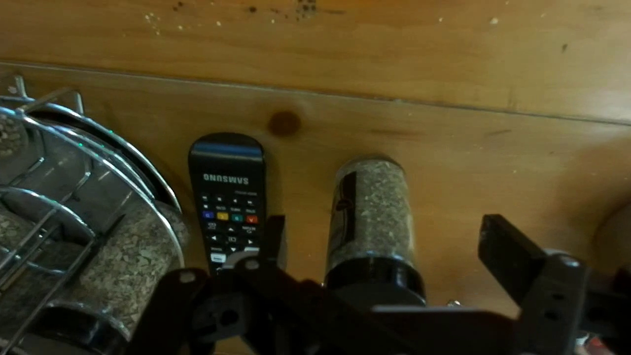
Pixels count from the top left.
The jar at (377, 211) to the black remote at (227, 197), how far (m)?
0.090
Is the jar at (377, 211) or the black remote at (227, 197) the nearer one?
jar
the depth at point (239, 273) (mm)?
110
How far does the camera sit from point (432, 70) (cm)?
17.1
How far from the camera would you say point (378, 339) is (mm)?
74
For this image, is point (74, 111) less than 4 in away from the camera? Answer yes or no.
no
